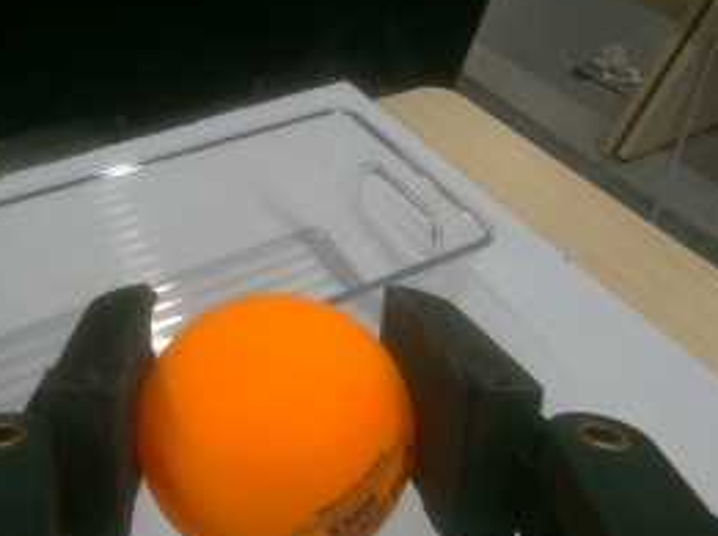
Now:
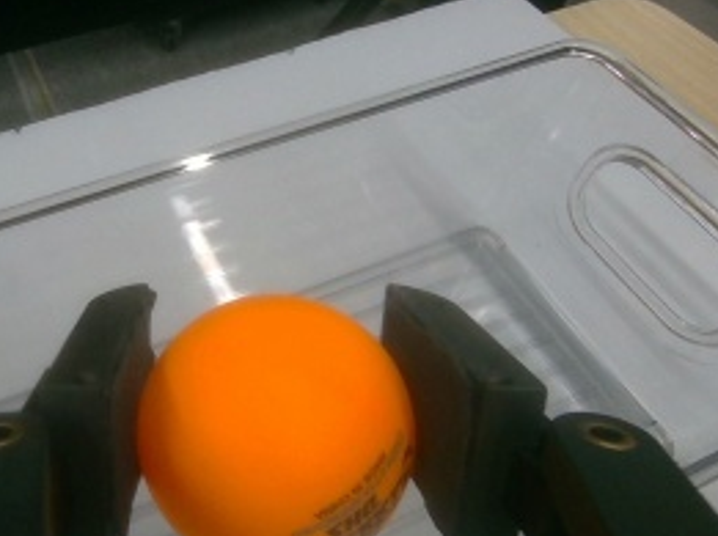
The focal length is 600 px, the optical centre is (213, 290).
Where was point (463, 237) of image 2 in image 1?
[303, 234]
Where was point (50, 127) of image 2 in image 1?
[21, 175]
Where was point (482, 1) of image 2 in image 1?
[327, 90]
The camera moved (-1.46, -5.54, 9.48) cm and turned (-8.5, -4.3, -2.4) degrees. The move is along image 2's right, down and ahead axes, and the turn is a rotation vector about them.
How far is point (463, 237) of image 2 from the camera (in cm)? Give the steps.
Same point in image 1: (303, 234)
Lens distortion: small
With the camera's turn undone = (303, 234) rotated by (8.5, 4.3, 2.4) degrees = (357, 146)
Shift in x = 357 - 463 = -106 px
Pixels from centre = 357 - 213 = 144 px
Depth = (focal length · move right - pixels from centre · move ahead) / shift = (600 · (-1.46) - 144 · 9.48) / (-106) = (-876 - 1365.12) / (-106) = -2241.12 / (-106) = 21.1 cm
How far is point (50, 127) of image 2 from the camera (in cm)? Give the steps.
Same point in image 1: (21, 175)
Lens distortion: small
With the camera's turn undone = (21, 175) rotated by (8.5, 4.3, 2.4) degrees = (70, 75)
Shift in y = 75 - 127 = -52 px
Pixels from centre = 75 - 290 = -215 px
Depth = (focal length · move down - pixels from centre · move ahead) / shift = (600 · (-5.54) - (-215) · 9.48) / (-52) = (-3324 - (-2038.2)) / (-52) = -1285.8 / (-52) = 24.7 cm
